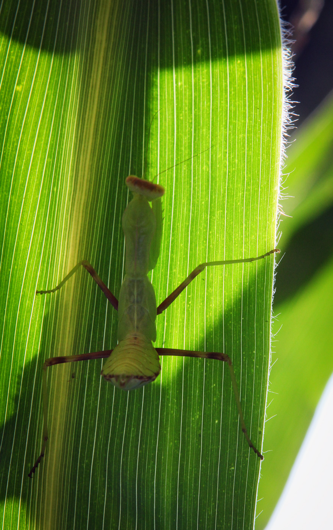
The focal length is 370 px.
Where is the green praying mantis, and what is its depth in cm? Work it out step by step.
Position in the image: (140, 304)
Edges: (31, 477), (177, 164)
Apparent size = sqrt((177 - 31)**2 + (477 - 164)**2) = 345 px
True size ~ 5.9 cm
Depth = focal length * true size / apparent size = 370 * 5.9 / 345 = 6.3 cm
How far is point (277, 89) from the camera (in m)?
0.058
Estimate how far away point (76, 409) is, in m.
0.065
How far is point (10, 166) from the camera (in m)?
0.061
